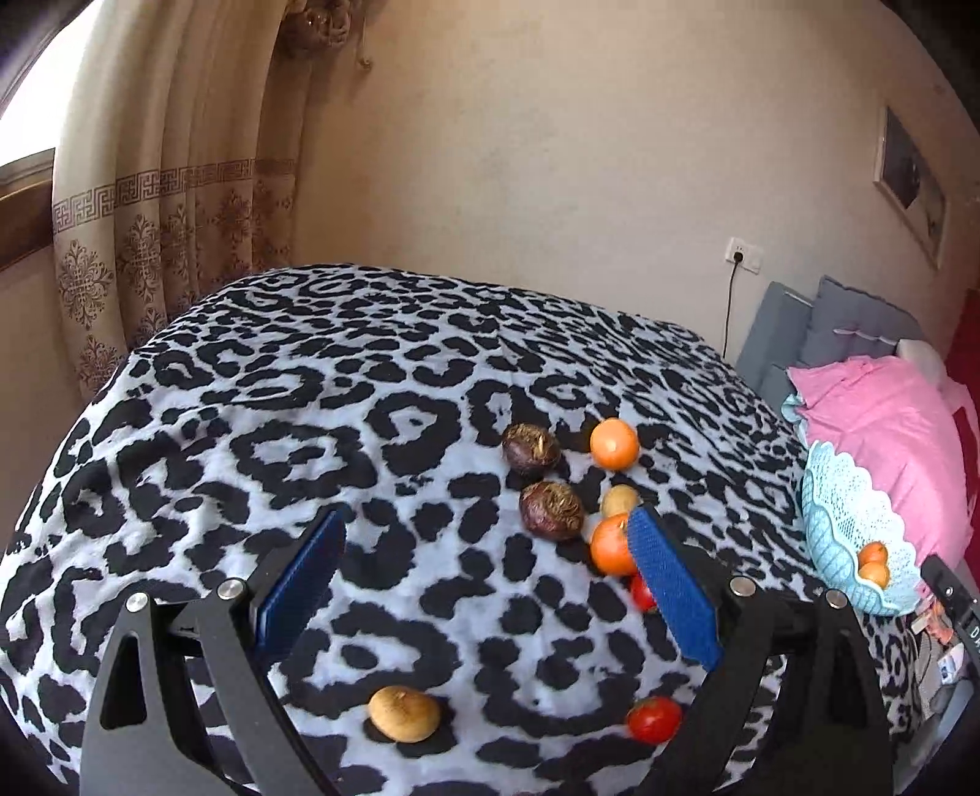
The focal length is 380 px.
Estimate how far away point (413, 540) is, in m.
0.195
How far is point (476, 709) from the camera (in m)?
0.126
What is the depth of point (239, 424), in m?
0.214
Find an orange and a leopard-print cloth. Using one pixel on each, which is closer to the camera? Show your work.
Orange: pixel (613, 443), depth ≈ 26.6 cm
Leopard-print cloth: pixel (245, 429), depth ≈ 21.6 cm
Depths: 21.6 < 26.6
Answer: leopard-print cloth
